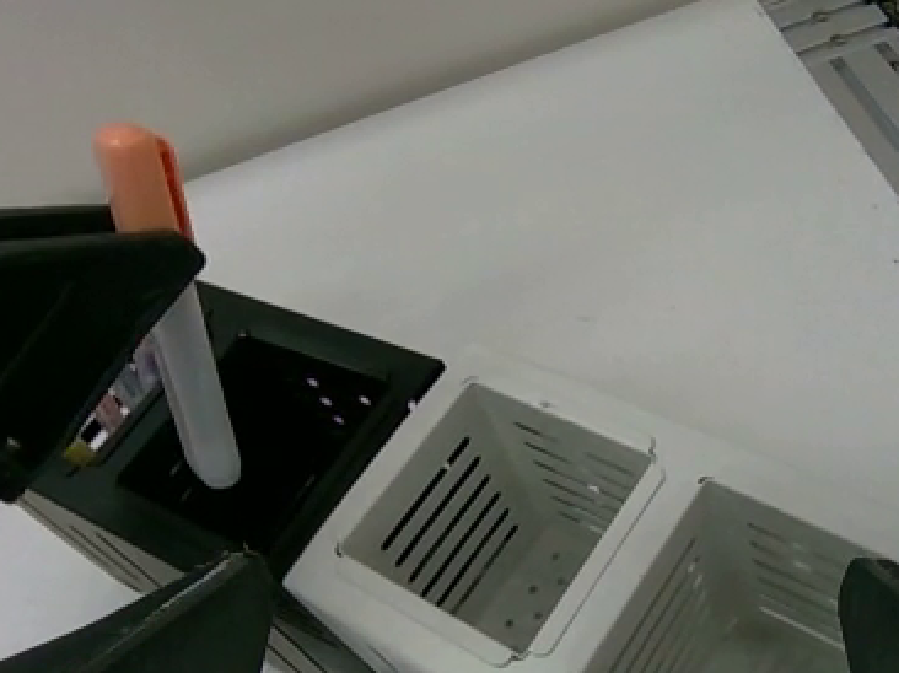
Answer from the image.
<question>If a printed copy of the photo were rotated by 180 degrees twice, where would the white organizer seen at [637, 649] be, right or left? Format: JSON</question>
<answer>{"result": "right"}</answer>
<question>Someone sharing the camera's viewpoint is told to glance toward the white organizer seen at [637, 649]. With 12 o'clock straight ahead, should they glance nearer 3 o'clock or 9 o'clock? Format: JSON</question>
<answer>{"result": "3 o'clock"}</answer>
